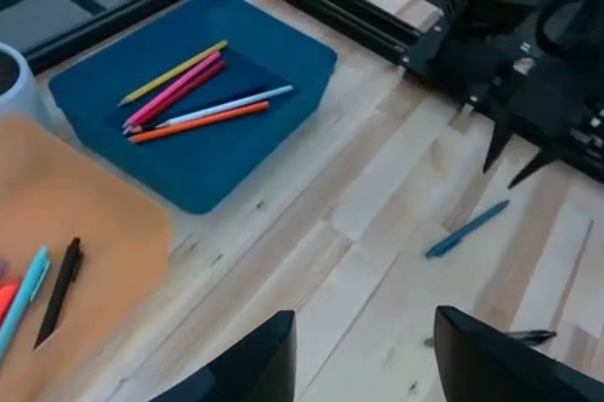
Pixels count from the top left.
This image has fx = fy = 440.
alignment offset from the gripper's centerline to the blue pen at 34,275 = Left 25.5 cm, down 9.1 cm
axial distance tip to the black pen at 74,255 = 26.7 cm
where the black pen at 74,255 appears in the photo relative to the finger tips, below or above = Above
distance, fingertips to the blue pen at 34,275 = 36.6 cm
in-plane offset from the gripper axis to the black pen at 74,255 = Left 23.0 cm, down 8.1 cm
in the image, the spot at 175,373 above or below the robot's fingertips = Below
